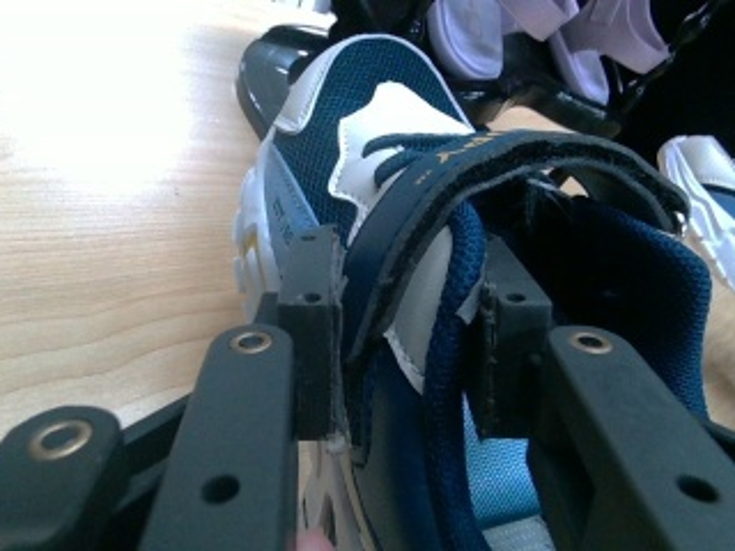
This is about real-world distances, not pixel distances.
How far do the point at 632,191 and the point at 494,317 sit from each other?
49 millimetres

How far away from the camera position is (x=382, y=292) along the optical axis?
90 mm

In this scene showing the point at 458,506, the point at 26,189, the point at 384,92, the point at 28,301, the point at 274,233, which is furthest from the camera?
the point at 26,189

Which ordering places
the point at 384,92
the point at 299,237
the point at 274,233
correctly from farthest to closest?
the point at 384,92 → the point at 274,233 → the point at 299,237

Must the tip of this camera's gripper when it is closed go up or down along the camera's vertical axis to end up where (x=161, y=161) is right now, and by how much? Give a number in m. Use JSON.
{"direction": "up", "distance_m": 0.060}

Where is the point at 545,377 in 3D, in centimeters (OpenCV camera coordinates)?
(2.7, 1.5, 7.5)

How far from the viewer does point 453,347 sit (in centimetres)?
8.7

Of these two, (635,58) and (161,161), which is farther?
(635,58)

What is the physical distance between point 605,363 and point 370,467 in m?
0.045

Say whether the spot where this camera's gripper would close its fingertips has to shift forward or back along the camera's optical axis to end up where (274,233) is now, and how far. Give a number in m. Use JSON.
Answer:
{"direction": "forward", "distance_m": 0.038}

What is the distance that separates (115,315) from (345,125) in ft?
0.426

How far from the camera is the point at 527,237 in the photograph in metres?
0.132

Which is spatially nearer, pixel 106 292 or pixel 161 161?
pixel 106 292

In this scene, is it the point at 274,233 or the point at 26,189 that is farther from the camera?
the point at 26,189

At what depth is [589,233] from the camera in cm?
11.5

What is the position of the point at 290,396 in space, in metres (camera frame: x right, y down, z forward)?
(-0.010, 0.016, 0.065)

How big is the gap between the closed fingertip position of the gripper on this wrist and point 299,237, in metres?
0.018

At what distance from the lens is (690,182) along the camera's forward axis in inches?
13.77

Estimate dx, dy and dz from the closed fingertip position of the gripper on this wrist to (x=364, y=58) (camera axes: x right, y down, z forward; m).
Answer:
(-0.004, -0.070, 0.064)

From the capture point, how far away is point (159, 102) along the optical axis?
315 millimetres

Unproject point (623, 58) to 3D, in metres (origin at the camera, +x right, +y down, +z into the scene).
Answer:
(0.168, -0.143, 0.328)

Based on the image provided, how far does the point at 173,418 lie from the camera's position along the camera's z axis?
0.072 m

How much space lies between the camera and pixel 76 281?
210 mm

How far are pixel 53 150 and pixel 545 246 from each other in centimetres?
24.6

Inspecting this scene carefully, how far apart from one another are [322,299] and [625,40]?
334 millimetres

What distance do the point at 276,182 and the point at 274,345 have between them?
8.6 cm

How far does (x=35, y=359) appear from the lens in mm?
182
